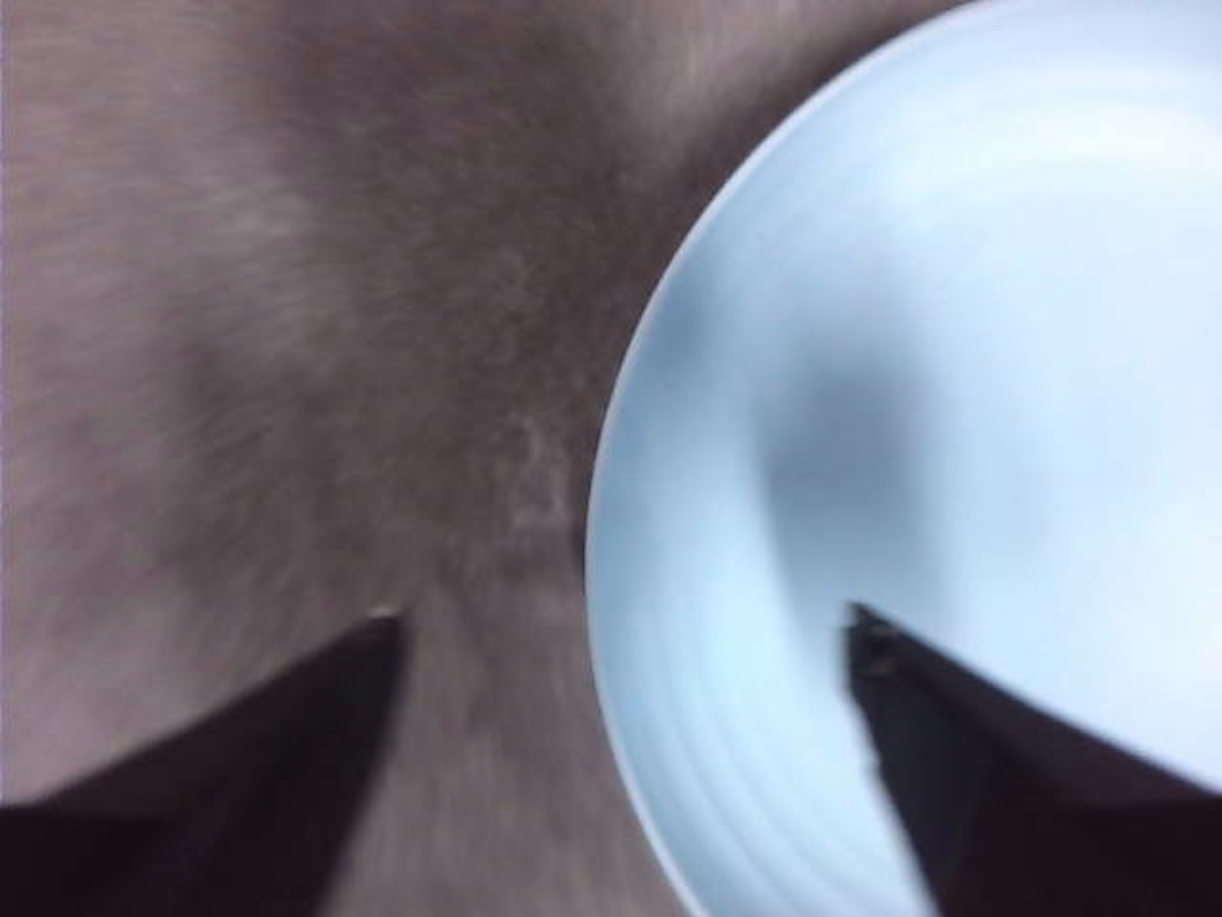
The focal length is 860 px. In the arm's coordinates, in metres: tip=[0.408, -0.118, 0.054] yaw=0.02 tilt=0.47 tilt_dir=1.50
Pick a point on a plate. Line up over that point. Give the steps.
Plate: pixel (919, 390)
Where the gripper would land: (619, 623)
Gap right in the picture ≈ 0.061 m
Gap up in the picture ≈ 0.045 m
Picture right, in the arm's axes = (cos(yaw), sin(yaw)) = (cos(0.02), sin(0.02)) = (1.000, 0.020)
Picture up, in the arm's axes = (-sin(yaw), cos(yaw)) = (-0.020, 1.000)
Move = gap right * picture right + gap up * picture up = 0.061 * (1.000, 0.020) + 0.045 * (-0.020, 1.000) = (0.060, 0.046) m
Target = tip + move = (0.408, -0.118) + (0.060, 0.046) = (0.468, -0.072) m
Length of the move = sqrt(0.060^2 + 0.046^2) = 0.076 m
Lined up before moving (within 0.02 m)? 0.076 >= 0.02, so no
